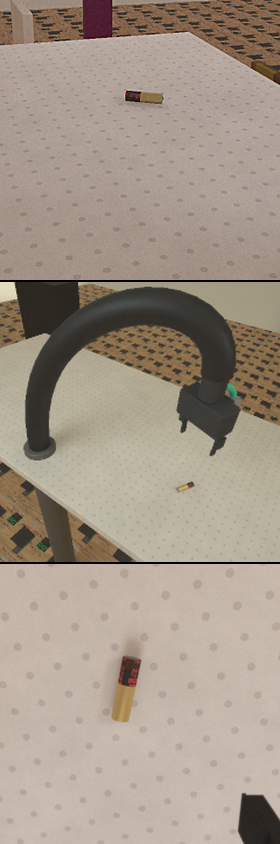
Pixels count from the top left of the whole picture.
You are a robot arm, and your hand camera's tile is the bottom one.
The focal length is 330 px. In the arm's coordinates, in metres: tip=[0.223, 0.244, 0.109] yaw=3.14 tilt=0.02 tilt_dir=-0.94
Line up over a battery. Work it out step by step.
Battery: at (126, 689)
Going straight down, the gripper lands at: (120, 689)
Error right in the image ≈ 0.005 m
Error up in the image ≈ 0.001 m
Image right, in the arm's axes = (cos(yaw), sin(yaw)) = (cos(3.14), sin(3.14)) = (-1.000, 0.002)
Image up, in the arm's axes = (-sin(yaw), cos(yaw)) = (-0.002, -1.000)
Move = error right × image right + error up × image up = 0.005 × (-1.000, 0.002) + 0.001 × (-0.002, -1.000) = (-0.005, -0.001) m
New position = tip + move = (0.223, 0.244) + (-0.005, -0.001) = (0.218, 0.243) m
Distance to move = √((-0.005)² + (-0.001)²) = 0.005 m
Lined up to begin with (within 0.02 m)? 0.005 < 0.02, so yes
